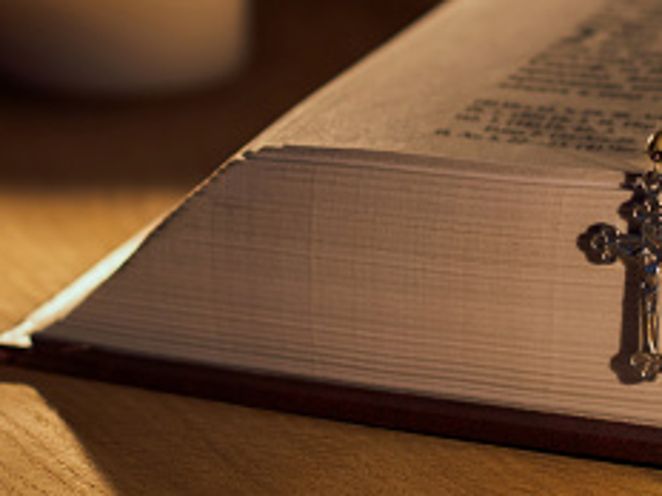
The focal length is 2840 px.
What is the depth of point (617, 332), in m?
0.45
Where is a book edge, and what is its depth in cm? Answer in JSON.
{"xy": [577, 429], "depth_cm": 45.0}
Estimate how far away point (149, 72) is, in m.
0.58
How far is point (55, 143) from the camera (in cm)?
55.8
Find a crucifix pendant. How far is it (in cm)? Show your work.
Location: (643, 272)
Endpoints: (637, 380), (649, 172)
Size in pixels = sqrt((649 - 637)^2 + (380 - 172)^2) = 208 px
Physical size ≈ 3.3 cm
Depth = focal length * physical size / size in pixels = 2840 * 3.3 / 208 = 45.1 cm
